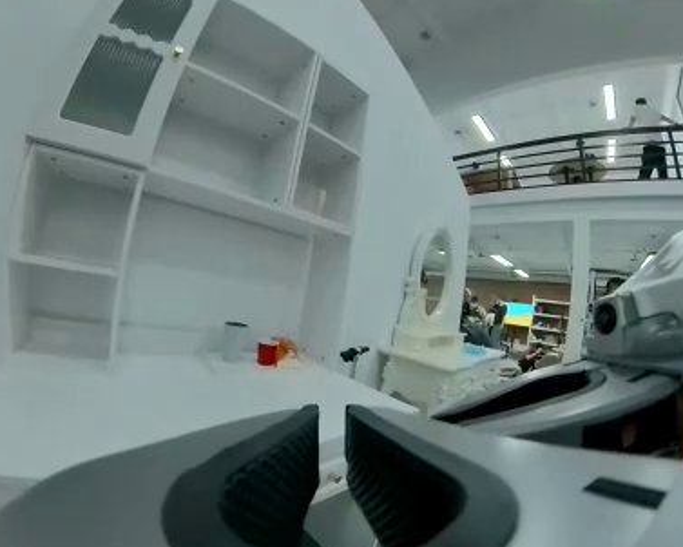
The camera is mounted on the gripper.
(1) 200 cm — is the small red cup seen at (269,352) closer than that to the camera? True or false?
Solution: true
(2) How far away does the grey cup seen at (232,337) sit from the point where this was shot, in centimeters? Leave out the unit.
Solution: 80.1
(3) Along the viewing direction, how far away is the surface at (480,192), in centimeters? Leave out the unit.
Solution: 402.4
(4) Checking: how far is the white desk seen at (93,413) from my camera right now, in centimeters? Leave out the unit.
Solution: 35.3
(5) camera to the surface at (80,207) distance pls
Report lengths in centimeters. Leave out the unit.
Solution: 58.1
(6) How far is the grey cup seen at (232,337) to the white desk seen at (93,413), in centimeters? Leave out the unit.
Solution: 46.4
